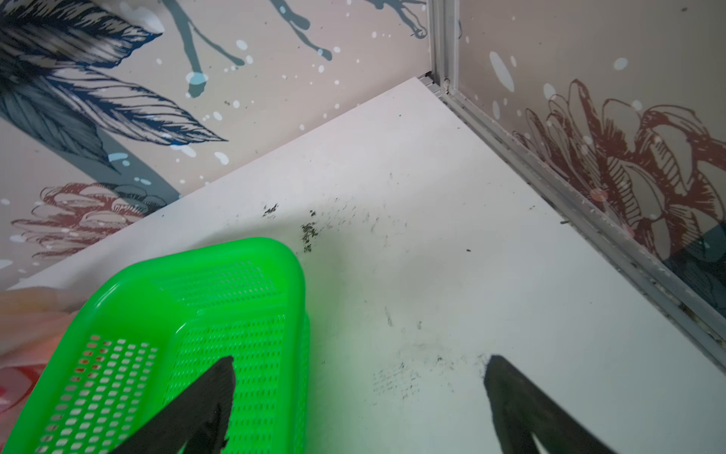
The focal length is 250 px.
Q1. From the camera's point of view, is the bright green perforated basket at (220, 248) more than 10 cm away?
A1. Yes

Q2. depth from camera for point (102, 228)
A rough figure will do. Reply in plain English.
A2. The camera is 51 cm from point (102, 228).

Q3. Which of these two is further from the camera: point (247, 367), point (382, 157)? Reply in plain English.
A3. Point (382, 157) is farther.

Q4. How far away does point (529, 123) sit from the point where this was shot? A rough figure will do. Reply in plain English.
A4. 37 cm from the camera.

